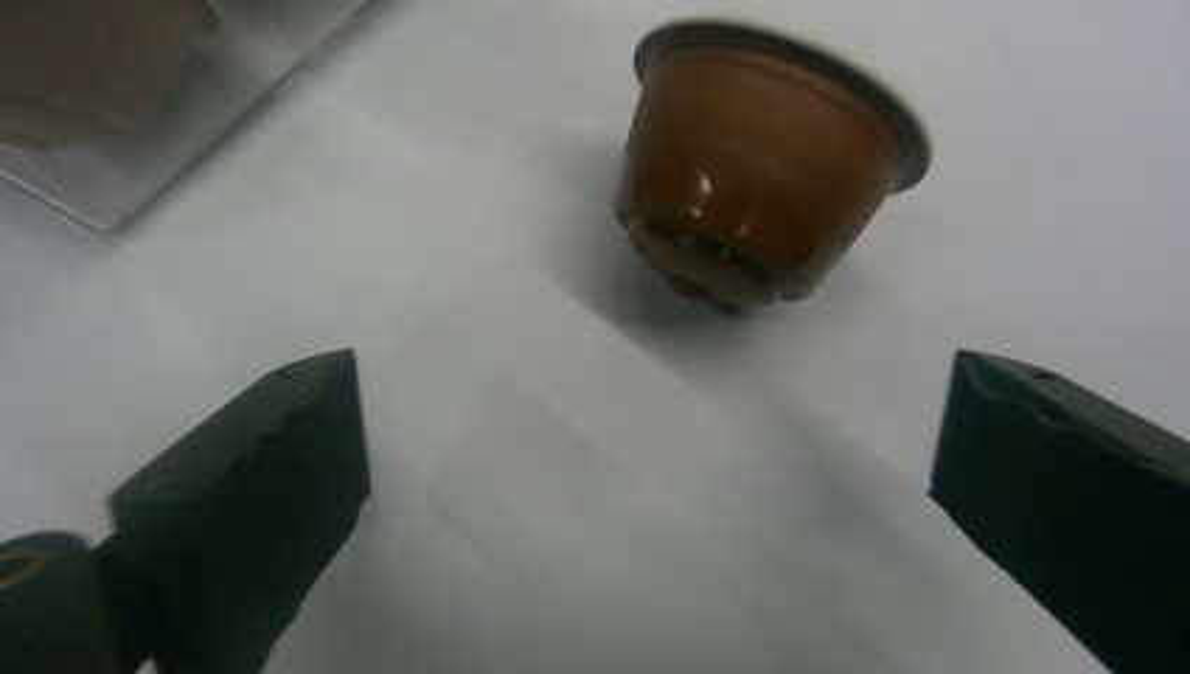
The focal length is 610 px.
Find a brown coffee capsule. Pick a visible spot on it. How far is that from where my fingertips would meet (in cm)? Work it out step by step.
Where the fingertips would meet: at (641, 383), depth ≈ 11.2 cm
Brown coffee capsule: at (776, 147), depth ≈ 8.9 cm
Ahead = object depth - fingertip depth = 8.9 - 11.2 = -2.3 cm
Right of the fingertips ≈ 1.8 cm
Down from the fingertips ≈ -3.6 cm
Distance = √(ahead² + right² + down²) = √((-2.3)² + 1.8² + (-3.6)²) = 4.6 cm
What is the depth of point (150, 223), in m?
0.13
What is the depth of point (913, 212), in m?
0.14
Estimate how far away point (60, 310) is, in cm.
12.0
